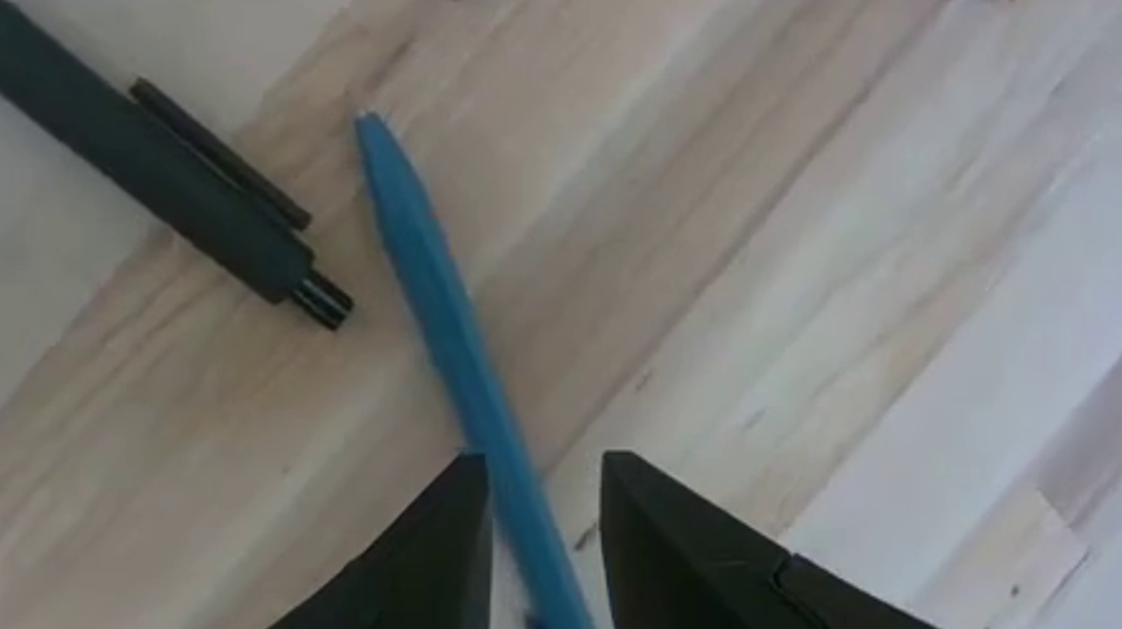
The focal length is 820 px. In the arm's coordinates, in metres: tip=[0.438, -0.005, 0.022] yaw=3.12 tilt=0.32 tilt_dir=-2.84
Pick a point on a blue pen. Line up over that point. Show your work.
Blue pen: at (478, 430)
Where the gripper would land: (482, 409)
Gap right in the image ≈ -0.001 m
Gap up in the image ≈ -0.004 m
Image right, in the arm's axes = (cos(yaw), sin(yaw)) = (cos(3.12), sin(3.12)) = (-1.000, 0.022)
Image up, in the arm's axes = (-sin(yaw), cos(yaw)) = (-0.022, -1.000)
Move = gap right × image right + gap up × image up = -0.001 × (-1.000, 0.022) + (-0.004) × (-0.022, -1.000) = (0.001, 0.004) m
New position = tip + move = (0.438, -0.005) + (0.001, 0.004) = (0.439, -0.001) m
Length of the move = √(0.001² + 0.004²) = 0.004 m
Lined up already (within 0.02 m)? 0.004 < 0.02, so yes
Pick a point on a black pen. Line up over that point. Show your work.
Black pen: at (39, 64)
Where the gripper would land: (482, 409)
Gap right in the image ≈ -0.060 m
Gap up in the image ≈ 0.053 m
Image right, in the arm's axes = (cos(yaw), sin(yaw)) = (cos(3.12), sin(3.12)) = (-1.000, 0.022)
Image up, in the arm's axes = (-sin(yaw), cos(yaw)) = (-0.022, -1.000)
Move = gap right × image right + gap up × image up = -0.060 × (-1.000, 0.022) + 0.053 × (-0.022, -1.000) = (0.059, -0.054) m
New position = tip + move = (0.438, -0.005) + (0.059, -0.054) = (0.497, -0.059) m
Length of the move = √(0.059² + (-0.054)²) = 0.080 m
Lined up already (within 0.02 m)? 0.080 ≥ 0.02, so no
